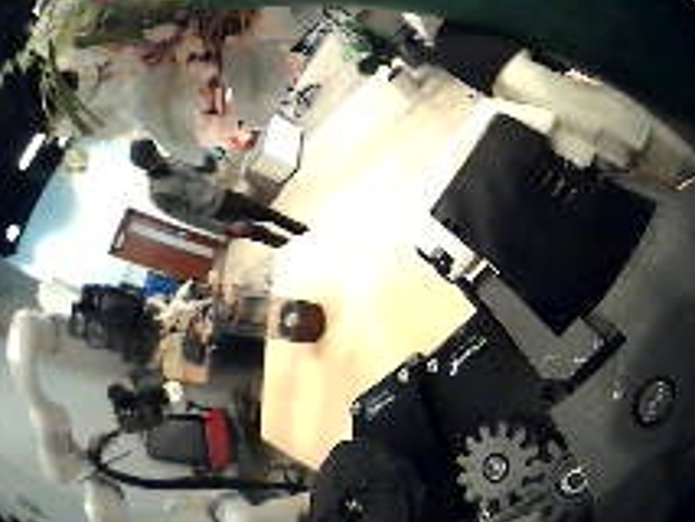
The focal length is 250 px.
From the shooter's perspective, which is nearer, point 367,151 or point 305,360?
point 305,360

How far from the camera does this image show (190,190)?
1498mm

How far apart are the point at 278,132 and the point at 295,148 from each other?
29.8 centimetres

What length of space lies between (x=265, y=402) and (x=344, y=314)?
20.05 inches

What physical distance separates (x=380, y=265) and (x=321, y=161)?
86.11 inches

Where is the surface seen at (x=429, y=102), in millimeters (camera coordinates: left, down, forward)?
(-611, -1114, 1493)

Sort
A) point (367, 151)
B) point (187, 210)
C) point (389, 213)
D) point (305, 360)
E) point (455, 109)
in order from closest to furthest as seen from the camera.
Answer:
point (389, 213)
point (305, 360)
point (455, 109)
point (187, 210)
point (367, 151)

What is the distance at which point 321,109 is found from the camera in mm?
2882

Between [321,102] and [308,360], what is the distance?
10.991 ft

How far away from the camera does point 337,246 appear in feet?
2.422

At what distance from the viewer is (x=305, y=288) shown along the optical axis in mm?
815

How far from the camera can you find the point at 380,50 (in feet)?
4.269

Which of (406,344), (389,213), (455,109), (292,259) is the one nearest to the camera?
(406,344)

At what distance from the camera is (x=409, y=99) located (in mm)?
1655

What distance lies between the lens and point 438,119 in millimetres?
1411

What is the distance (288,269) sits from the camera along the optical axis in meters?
0.932

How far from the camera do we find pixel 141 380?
249 mm

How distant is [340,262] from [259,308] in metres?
0.260

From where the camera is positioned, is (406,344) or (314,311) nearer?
(406,344)

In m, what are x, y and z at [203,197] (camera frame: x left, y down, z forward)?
(1.045, -0.430, 1.574)

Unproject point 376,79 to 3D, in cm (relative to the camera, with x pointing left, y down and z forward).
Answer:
(-32.5, -181.6, 206.4)

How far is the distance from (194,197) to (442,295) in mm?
1740

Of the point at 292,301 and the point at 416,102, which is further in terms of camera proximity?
the point at 416,102
